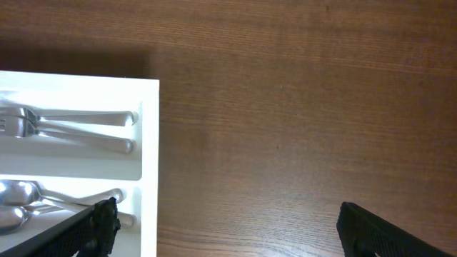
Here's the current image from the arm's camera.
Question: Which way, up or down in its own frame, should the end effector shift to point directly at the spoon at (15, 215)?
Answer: down

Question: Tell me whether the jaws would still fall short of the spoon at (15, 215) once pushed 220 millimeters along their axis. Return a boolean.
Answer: false

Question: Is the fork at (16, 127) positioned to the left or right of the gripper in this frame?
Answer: left

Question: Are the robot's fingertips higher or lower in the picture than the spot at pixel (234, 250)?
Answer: higher

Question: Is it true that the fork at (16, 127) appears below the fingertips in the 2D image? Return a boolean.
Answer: false

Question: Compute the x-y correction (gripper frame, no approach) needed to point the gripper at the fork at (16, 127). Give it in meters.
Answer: 0.272 meters to the left / 0.052 meters down

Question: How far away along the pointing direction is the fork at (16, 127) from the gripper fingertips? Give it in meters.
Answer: 0.196 meters

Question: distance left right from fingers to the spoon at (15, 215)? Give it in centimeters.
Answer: 27.9 centimeters to the left

